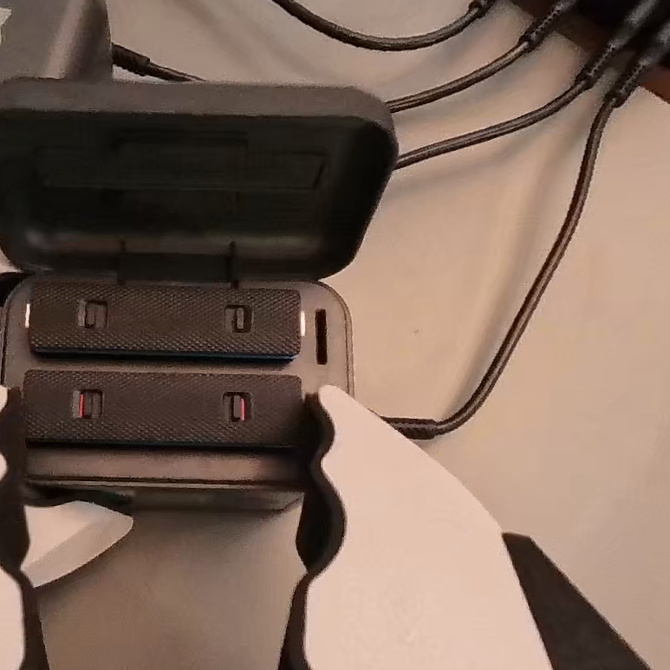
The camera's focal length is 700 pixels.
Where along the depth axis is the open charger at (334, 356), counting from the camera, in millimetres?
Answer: Approximately 154 millimetres.
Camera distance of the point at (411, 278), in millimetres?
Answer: I'd say 225 millimetres.
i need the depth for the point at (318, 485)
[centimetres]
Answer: Estimated at 10.0 centimetres.
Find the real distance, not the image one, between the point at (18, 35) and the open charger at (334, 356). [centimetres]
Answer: Roughly 9.9 centimetres in a straight line.
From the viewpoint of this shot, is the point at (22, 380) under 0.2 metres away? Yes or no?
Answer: yes
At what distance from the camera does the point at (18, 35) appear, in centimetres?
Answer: Around 15.3 centimetres.
